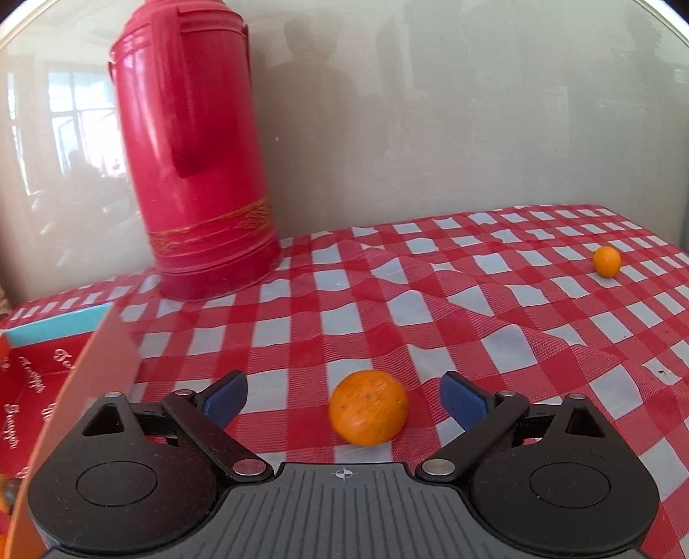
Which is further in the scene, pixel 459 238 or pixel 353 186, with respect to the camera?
pixel 353 186

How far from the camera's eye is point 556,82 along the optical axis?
348 millimetres

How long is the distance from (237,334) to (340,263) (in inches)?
5.07

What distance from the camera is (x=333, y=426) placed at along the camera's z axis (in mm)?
147

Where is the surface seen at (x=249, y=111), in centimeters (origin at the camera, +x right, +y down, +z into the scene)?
(-9.3, -18.3, 26.9)

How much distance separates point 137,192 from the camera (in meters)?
0.267

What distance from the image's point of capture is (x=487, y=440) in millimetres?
69

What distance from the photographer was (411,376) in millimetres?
186

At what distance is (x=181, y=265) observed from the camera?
28.5 cm

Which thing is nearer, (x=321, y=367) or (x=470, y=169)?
(x=321, y=367)

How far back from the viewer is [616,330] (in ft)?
0.610

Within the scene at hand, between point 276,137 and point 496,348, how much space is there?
34.9 cm

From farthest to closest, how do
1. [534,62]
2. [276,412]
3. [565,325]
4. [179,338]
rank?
[534,62], [179,338], [565,325], [276,412]

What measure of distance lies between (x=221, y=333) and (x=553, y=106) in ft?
1.860

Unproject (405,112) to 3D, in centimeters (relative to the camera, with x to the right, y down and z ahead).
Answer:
(8.2, -24.4, 37.1)

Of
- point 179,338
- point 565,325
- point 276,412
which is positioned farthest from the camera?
point 179,338

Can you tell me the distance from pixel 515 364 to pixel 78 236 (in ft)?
1.924

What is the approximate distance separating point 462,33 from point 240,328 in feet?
1.543

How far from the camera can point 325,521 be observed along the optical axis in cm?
4.6

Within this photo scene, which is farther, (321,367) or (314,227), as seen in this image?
(314,227)

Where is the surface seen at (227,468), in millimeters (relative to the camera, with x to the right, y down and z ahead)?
(-26, 37, 60)

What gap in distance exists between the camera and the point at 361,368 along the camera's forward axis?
200 millimetres

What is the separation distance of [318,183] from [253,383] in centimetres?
29.4
